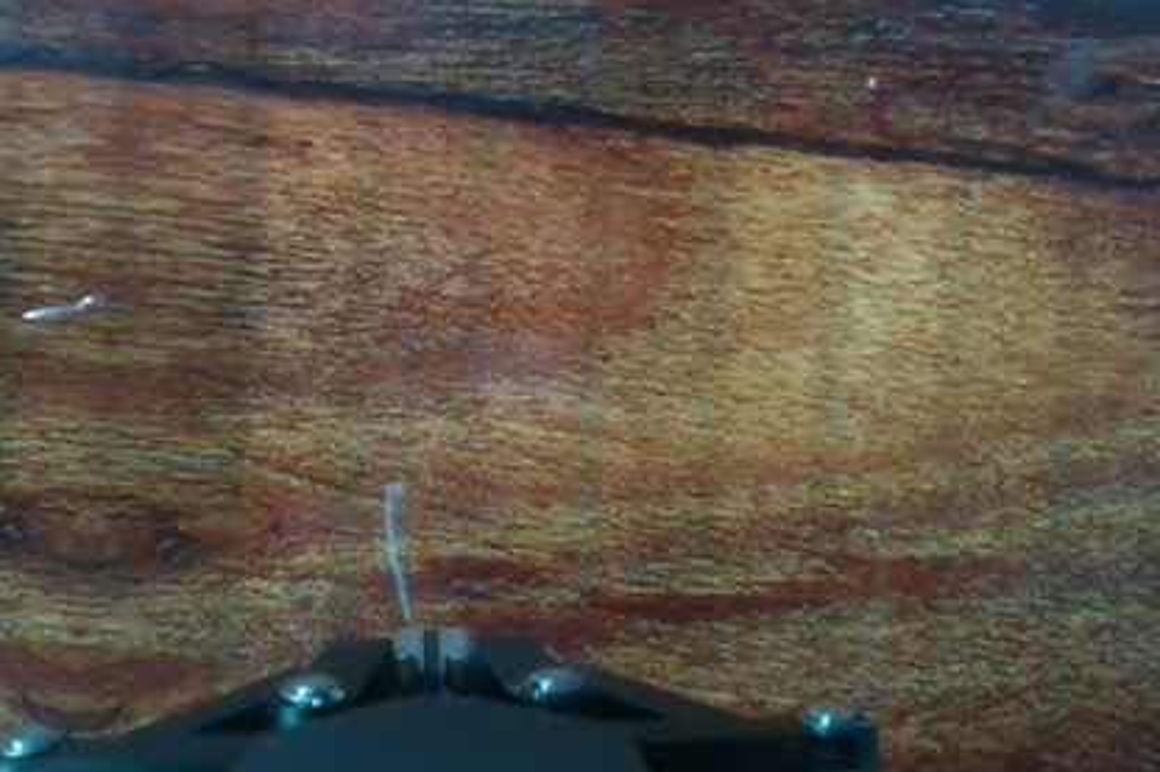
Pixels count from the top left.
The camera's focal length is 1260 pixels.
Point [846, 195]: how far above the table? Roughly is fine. Around 0 mm.
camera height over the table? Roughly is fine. Around 423 mm.
